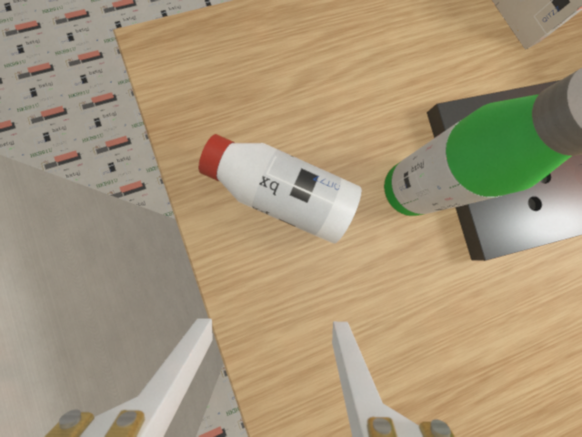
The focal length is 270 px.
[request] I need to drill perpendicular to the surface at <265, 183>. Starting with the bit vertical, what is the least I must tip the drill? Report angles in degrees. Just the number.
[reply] 20
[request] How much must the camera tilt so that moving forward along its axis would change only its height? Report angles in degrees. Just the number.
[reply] 9
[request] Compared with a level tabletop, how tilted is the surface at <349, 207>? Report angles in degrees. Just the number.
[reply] 1
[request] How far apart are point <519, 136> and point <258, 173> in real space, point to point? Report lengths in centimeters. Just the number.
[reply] 13.0
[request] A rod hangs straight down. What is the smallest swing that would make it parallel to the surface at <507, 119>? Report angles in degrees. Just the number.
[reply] 22
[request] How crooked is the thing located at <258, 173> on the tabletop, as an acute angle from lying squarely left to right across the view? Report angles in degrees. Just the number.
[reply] 23
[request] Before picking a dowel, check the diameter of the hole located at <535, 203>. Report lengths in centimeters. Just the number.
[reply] 1.3
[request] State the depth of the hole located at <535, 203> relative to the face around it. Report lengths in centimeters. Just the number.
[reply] 0.6
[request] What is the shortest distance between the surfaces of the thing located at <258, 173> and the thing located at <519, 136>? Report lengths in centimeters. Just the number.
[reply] 3.1
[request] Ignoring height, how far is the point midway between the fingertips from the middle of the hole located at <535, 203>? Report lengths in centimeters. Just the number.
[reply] 22.5
